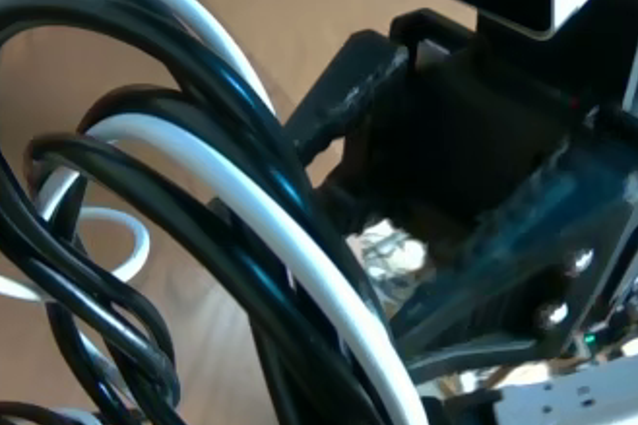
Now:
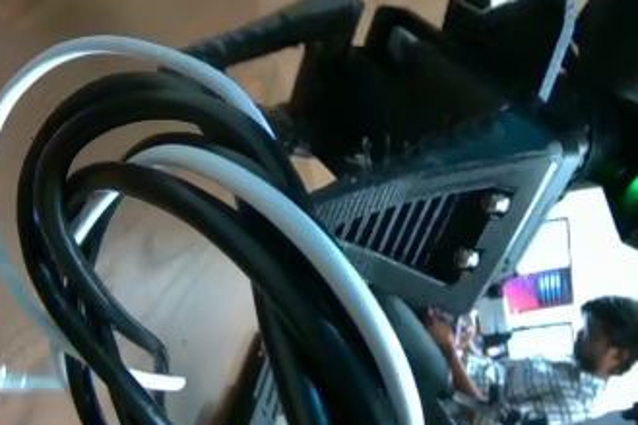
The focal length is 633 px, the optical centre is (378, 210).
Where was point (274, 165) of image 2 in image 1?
on the gripper
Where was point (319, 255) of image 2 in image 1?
moved
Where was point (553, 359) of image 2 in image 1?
out of view
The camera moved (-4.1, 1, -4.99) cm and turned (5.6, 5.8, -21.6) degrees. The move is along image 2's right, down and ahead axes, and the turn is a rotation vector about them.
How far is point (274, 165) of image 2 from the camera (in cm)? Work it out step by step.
Match in image 1: it moves with the camera, so can't triangulate
Depth: about 8.2 cm
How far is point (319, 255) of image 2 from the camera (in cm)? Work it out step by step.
Match in image 1: it moved, so can't triangulate
Depth: about 7.2 cm
